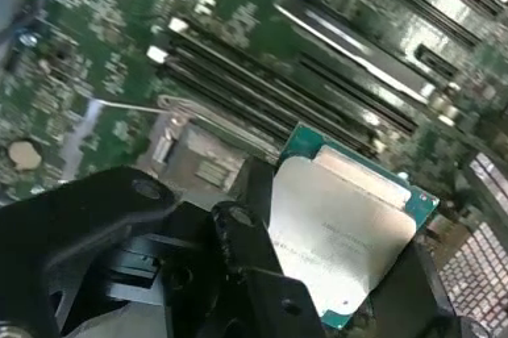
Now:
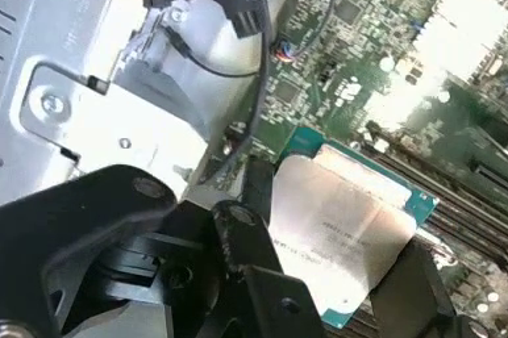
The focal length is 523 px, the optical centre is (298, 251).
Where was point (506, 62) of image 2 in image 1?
out of view
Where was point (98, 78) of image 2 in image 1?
out of view
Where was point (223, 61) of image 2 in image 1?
out of view
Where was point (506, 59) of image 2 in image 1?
out of view
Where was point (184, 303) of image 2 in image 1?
on the gripper
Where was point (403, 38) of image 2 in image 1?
out of view
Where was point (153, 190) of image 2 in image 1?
on the gripper
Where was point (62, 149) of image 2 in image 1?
out of view
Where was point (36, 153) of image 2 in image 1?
out of view
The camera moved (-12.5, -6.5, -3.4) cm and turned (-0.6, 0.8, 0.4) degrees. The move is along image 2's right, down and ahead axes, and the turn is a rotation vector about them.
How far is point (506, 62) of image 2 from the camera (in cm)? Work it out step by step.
In image 1: out of view, so can't triangulate
Estimated depth ≈ 32.1 cm
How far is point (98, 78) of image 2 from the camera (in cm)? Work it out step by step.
In image 1: out of view, so can't triangulate
Estimated depth ≈ 24.2 cm
